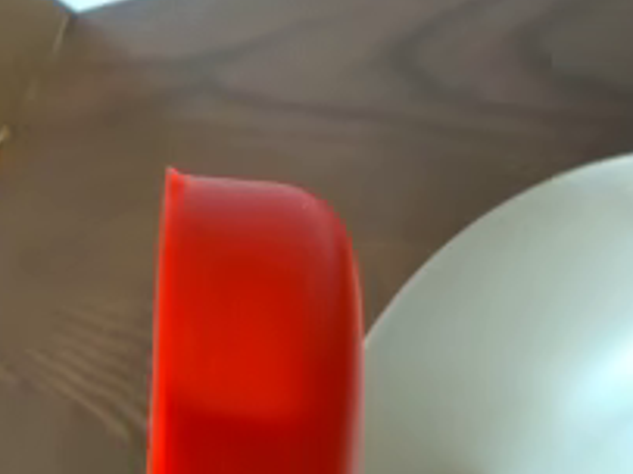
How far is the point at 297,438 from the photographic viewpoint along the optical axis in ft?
0.355

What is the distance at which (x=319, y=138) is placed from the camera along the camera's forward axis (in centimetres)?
57.8

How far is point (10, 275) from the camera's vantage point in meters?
0.782

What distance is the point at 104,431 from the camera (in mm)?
576

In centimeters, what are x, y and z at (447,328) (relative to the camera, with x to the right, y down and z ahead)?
(3.8, 2.8, 31.4)

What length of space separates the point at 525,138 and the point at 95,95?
0.478m

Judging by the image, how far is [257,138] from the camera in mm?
624

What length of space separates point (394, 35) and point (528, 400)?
303 mm

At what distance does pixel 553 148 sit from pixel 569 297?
15.4cm

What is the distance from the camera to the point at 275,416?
0.108 m

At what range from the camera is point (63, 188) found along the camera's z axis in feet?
2.598

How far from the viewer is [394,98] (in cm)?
54.8

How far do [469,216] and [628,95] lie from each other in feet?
0.264

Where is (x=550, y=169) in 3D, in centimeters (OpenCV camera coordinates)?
(9.5, -2.8, 44.7)

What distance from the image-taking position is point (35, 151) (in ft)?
2.893

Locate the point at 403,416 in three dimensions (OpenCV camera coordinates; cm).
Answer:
(2.5, 5.4, 31.3)
